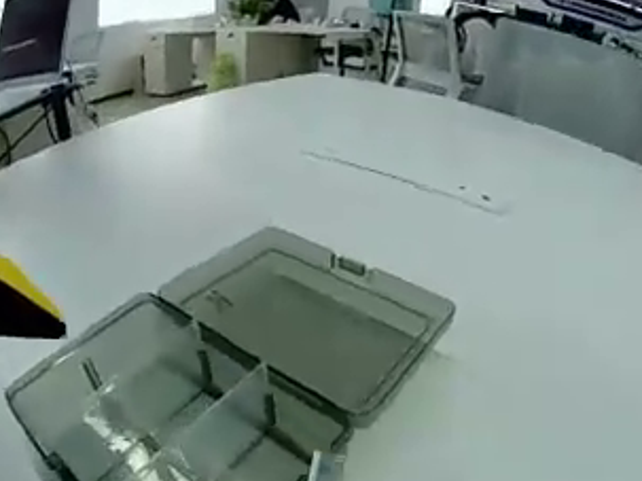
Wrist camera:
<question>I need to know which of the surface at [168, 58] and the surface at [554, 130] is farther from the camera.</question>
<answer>The surface at [168, 58].</answer>
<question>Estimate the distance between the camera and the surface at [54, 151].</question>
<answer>713 millimeters.</answer>
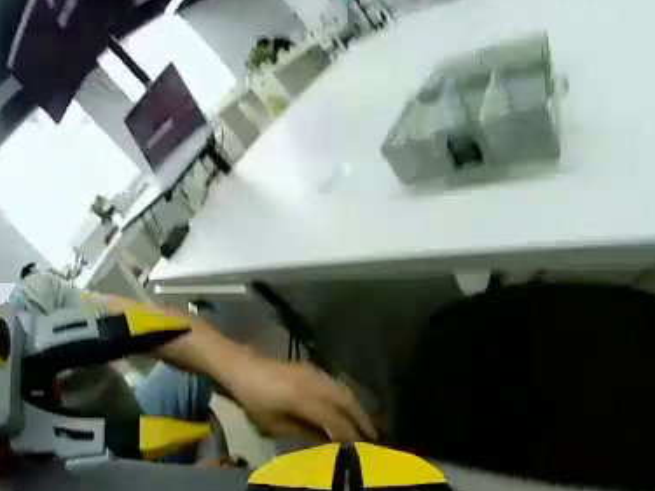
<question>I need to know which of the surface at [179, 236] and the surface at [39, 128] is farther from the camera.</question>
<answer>The surface at [39, 128].</answer>
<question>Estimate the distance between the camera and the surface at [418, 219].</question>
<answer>322 millimeters.</answer>
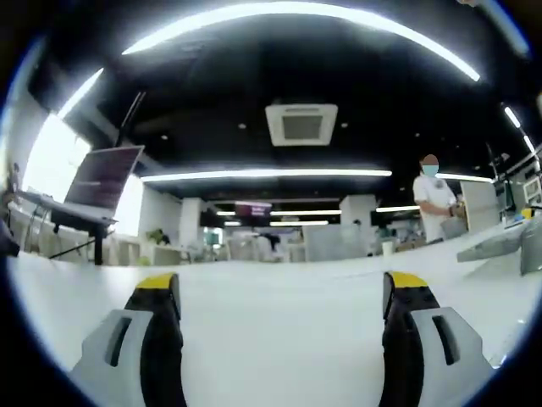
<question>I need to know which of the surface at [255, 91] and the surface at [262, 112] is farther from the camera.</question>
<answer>The surface at [262, 112].</answer>
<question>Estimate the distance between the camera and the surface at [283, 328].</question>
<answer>156 millimeters.</answer>
